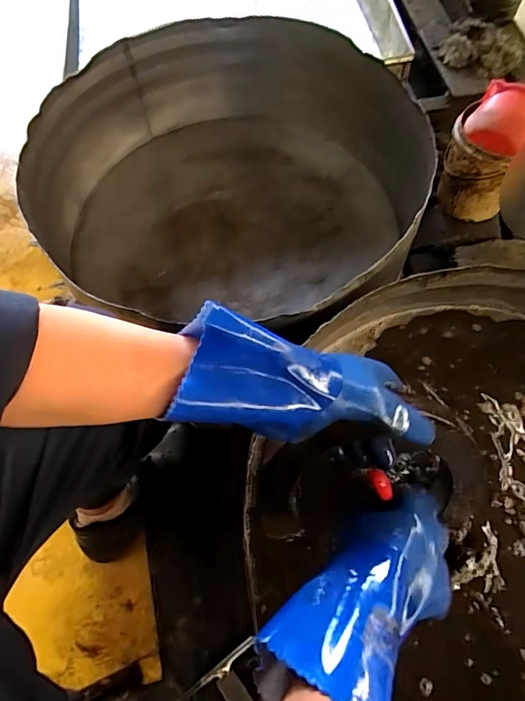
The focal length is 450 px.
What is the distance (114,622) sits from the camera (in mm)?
705

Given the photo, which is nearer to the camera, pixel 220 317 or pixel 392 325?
pixel 220 317

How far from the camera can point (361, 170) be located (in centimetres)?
83.7

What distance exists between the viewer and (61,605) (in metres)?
0.72

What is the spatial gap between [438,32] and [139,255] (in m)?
0.95

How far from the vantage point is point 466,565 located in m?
0.46

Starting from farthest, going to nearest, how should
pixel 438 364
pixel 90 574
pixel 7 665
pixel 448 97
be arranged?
1. pixel 448 97
2. pixel 90 574
3. pixel 438 364
4. pixel 7 665

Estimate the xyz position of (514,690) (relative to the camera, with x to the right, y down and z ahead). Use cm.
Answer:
(23.4, 31.5, 40.9)

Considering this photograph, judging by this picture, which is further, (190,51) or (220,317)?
(190,51)

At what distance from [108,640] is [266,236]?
2.371ft

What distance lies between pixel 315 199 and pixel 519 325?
43.1 cm

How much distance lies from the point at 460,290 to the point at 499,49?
2.617ft

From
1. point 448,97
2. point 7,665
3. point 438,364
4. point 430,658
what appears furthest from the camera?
point 448,97

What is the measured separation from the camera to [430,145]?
0.63 meters

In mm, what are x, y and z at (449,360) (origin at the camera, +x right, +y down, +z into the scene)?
(236, 13, 568)

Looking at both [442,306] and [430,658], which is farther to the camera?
[442,306]

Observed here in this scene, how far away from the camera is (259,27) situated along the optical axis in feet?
2.54

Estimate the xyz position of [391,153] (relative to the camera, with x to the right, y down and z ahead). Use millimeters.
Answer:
(214, -327, 756)

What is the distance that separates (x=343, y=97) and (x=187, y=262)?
1.307 ft

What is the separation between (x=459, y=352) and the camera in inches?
22.60

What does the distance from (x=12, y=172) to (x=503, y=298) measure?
111.2cm

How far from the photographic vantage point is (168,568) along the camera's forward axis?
737 millimetres

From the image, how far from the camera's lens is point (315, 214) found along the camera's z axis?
0.84 meters
